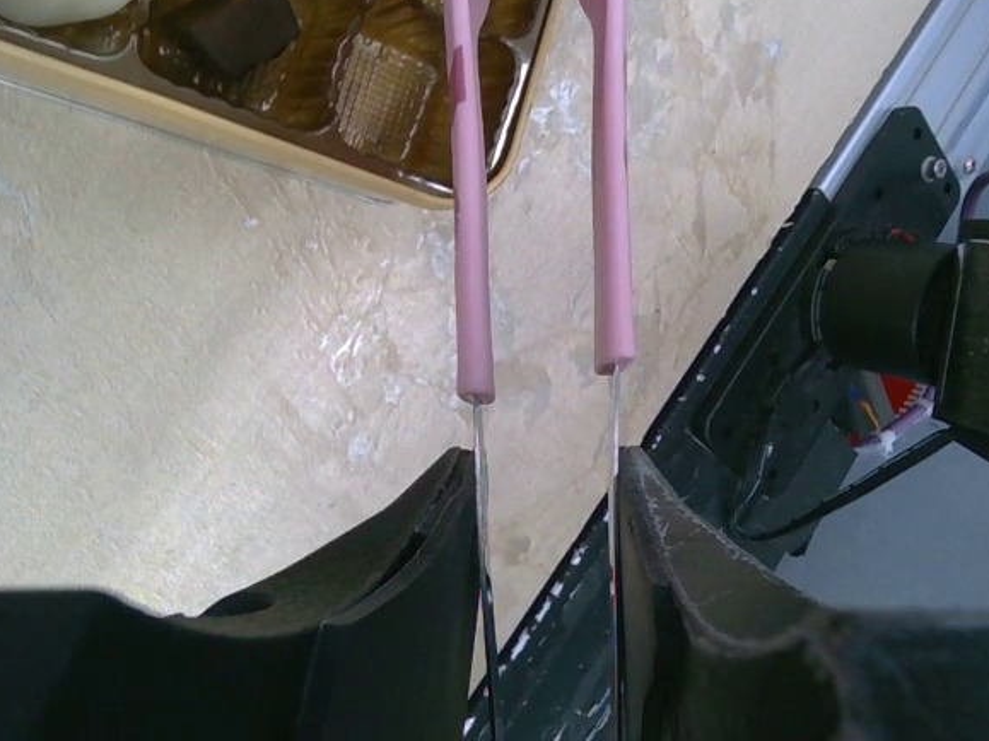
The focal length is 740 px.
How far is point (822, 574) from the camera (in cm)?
40.2
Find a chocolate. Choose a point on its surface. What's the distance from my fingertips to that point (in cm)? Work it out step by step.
Where the fingertips would meet: pixel (549, 463), depth ≈ 14.8 cm
Chocolate: pixel (238, 28), depth ≈ 18.0 cm
Ahead = object depth - fingertip depth = 18.0 - 14.8 = 3.2 cm
Right of the fingertips ≈ -7.9 cm
Down from the fingertips ≈ -10.2 cm
Distance = √(ahead² + right² + down²) = √(3.2² + (-7.9)² + (-10.2)²) = 13.3 cm
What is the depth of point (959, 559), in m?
0.48
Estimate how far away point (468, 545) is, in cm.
11.6
